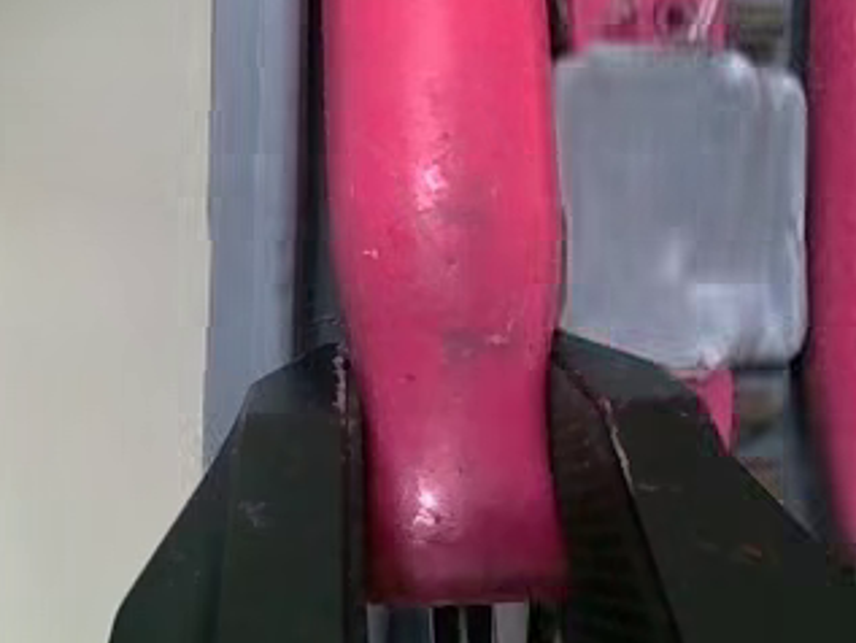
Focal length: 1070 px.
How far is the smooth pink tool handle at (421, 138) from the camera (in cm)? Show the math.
Real size ≈ 2.1 cm
Opposite edges: (329, 144), (553, 130)
Size in the image = √((553 − 329)² + (144 − 130)²) = 224 px
Depth = focal length × real size ÷ size in the image = 1070 × 2.1 ÷ 224 = 10.0 cm
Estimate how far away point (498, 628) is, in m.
0.108
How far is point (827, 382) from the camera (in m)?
0.110
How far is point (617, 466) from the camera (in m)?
0.072
